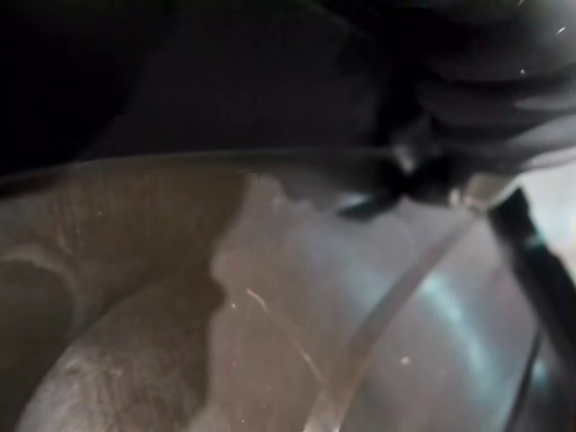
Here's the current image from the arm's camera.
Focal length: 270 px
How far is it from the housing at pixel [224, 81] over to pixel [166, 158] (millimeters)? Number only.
61
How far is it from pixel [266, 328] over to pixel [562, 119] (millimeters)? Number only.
214
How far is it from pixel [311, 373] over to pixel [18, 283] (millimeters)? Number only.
103
